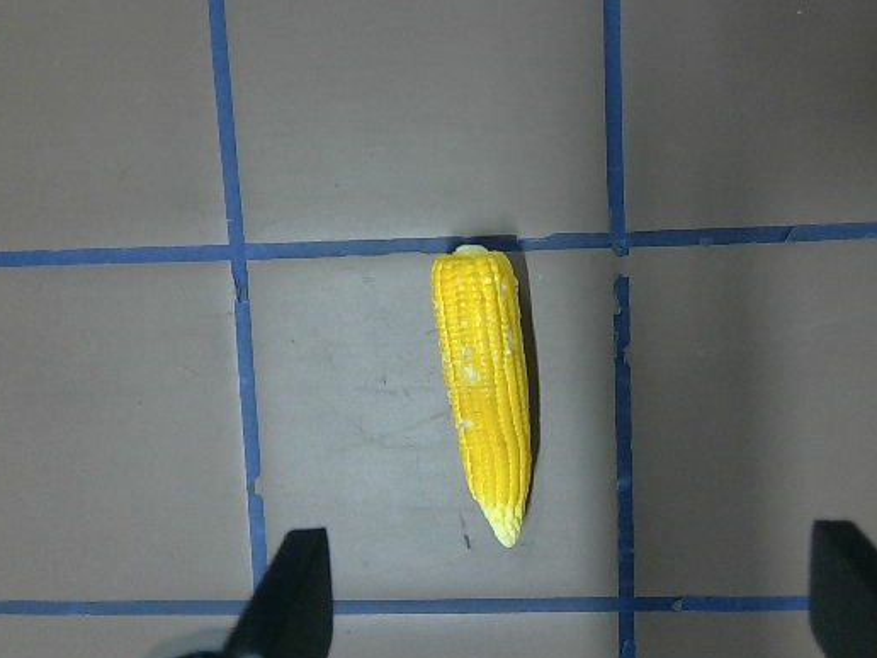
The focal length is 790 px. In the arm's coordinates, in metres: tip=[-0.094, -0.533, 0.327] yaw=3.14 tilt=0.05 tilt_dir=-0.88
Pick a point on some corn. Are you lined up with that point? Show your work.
Corn: pixel (476, 310)
Where the gripper would land: (545, 313)
Offset right in the image ≈ -0.040 m
Offset up in the image ≈ 0.009 m
Image right, in the arm's axes = (cos(yaw), sin(yaw)) = (cos(3.14), sin(3.14)) = (-1.000, 0.002)
Image up, in the arm's axes = (-sin(yaw), cos(yaw)) = (-0.002, -1.000)
Move = offset right × image right + offset up × image up = -0.040 × (-1.000, 0.002) + 0.009 × (-0.002, -1.000) = (0.040, -0.009) m
Goal = tip + move = (-0.094, -0.533) + (0.040, -0.009) = (-0.054, -0.542) m
Length of the move = √(0.040² + (-0.009)²) = 0.041 m
Lined up (within 0.02 m)? 0.041 ≥ 0.02, so no
